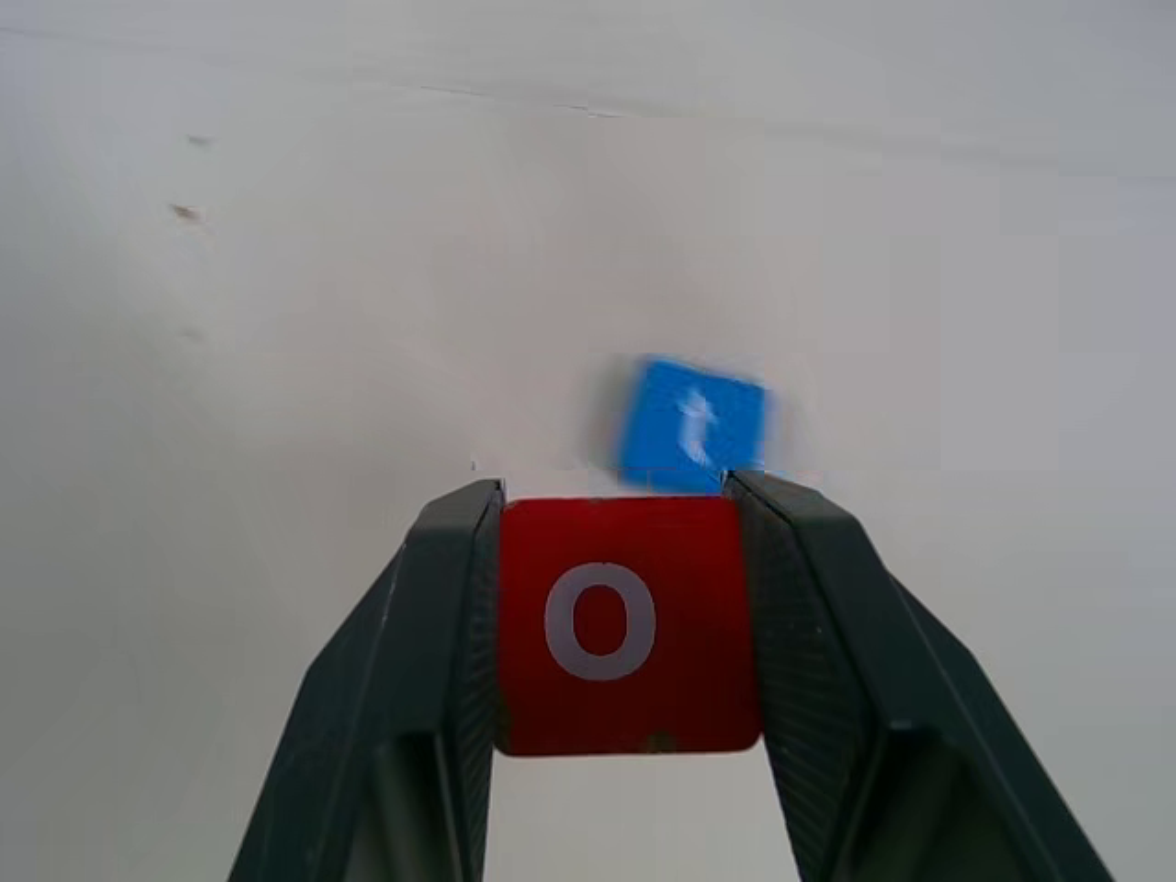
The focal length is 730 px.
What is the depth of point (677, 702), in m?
0.085
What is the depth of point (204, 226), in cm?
21.2
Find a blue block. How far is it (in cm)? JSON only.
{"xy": [695, 421], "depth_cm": 19.4}
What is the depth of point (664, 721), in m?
0.085
